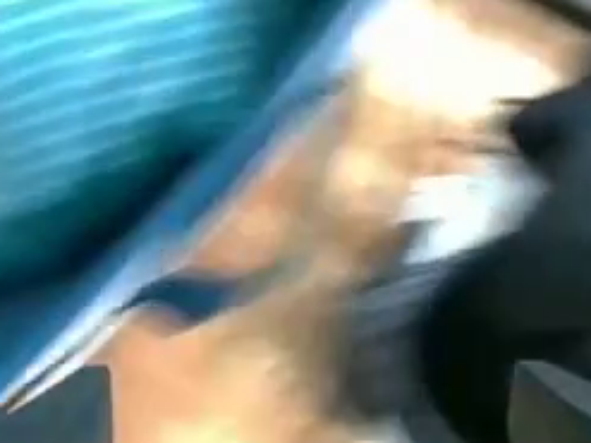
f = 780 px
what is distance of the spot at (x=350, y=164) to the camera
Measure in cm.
About 33.3cm.
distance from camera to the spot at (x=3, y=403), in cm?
About 17.7cm.
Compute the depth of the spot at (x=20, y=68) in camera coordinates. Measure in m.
About 0.242m.
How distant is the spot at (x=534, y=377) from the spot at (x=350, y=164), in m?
About 0.236m.
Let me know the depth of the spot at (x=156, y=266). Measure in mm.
About 205mm.
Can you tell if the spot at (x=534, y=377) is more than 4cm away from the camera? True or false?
True.
